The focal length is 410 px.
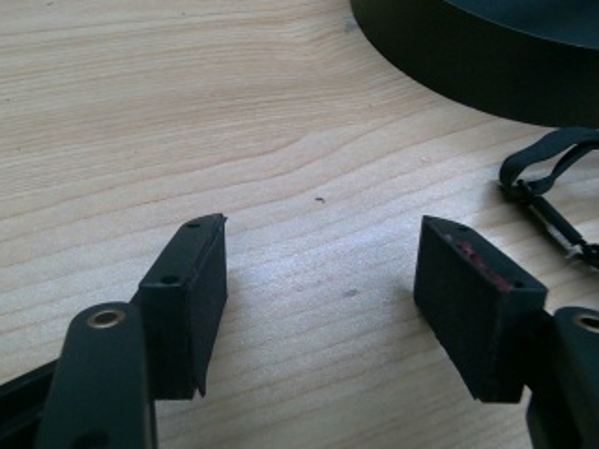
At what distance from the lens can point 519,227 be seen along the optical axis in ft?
0.399

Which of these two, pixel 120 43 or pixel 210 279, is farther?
pixel 120 43

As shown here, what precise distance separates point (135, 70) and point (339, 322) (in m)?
0.119

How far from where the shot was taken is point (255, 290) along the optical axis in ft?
0.355

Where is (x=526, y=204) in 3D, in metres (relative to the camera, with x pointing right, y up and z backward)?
(0.068, 0.006, -0.123)

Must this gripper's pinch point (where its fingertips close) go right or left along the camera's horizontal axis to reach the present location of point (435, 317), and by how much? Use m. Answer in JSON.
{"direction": "right", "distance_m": 0.026}

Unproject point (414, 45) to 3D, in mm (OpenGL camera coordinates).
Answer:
(40, 63, -144)

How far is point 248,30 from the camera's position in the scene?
0.164 m

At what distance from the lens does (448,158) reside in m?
0.134

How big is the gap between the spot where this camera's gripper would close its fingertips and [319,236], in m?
0.005

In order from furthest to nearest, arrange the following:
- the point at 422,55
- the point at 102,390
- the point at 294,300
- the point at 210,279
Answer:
1. the point at 422,55
2. the point at 294,300
3. the point at 210,279
4. the point at 102,390

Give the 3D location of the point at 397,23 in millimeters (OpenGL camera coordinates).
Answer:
(35, 71, -145)

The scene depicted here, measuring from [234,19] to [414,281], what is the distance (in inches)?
5.09

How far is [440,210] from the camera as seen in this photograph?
124mm

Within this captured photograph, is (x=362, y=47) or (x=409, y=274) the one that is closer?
(x=409, y=274)

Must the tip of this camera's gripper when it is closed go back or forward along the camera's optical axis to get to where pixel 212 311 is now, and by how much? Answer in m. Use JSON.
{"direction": "back", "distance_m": 0.033}

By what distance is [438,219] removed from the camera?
3.56 inches

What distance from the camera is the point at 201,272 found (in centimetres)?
7.3

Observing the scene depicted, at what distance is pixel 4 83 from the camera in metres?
0.144

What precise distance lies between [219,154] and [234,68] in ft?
0.138

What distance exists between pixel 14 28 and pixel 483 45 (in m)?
0.178

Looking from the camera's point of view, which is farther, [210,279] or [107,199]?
[107,199]

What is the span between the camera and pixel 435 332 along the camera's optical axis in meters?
0.099

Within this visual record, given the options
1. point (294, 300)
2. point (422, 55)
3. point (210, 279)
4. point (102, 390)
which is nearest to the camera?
point (102, 390)

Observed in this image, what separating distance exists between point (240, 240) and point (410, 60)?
0.301 ft

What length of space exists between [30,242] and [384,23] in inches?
5.48

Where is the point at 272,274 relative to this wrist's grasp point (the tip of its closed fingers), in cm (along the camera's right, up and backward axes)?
(-1.2, -0.6, 0.3)
